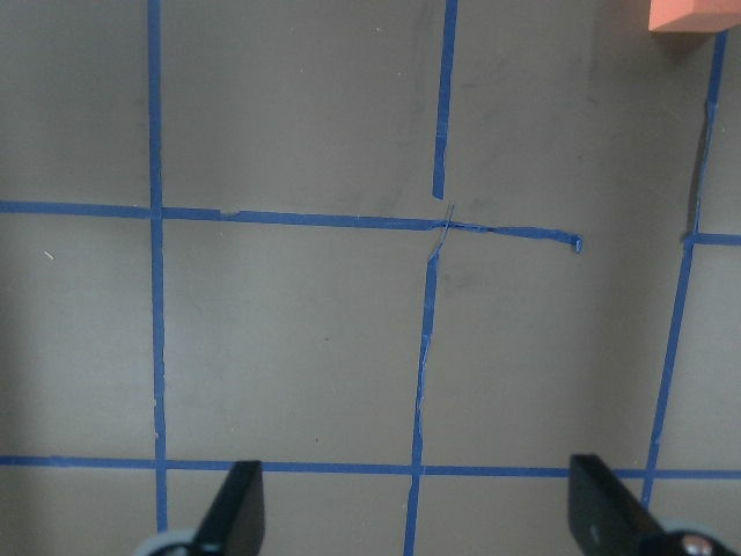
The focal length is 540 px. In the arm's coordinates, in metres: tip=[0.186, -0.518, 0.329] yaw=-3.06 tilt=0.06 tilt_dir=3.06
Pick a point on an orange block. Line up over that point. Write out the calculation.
Orange block: at (706, 20)
Going straight down, the gripper lands at: (368, 302)
Offset right in the picture ~ 0.270 m
Offset up in the picture ~ 0.225 m
Picture right, in the arm's axes = (cos(yaw), sin(yaw)) = (cos(-3.06), sin(-3.06)) = (-0.997, -0.082)
Picture up, in the arm's axes = (-sin(yaw), cos(yaw)) = (0.082, -0.997)
Move = offset right * picture right + offset up * picture up = 0.270 * (-0.997, -0.082) + 0.225 * (0.082, -0.997) = (-0.251, -0.246) m
Goal = tip + move = (0.186, -0.518) + (-0.251, -0.246) = (-0.065, -0.764) m
Length of the move = sqrt((-0.251)**2 + (-0.246)**2) = 0.351 m
Lined up before the move (within 0.02 m)? 0.351 >= 0.02, so no
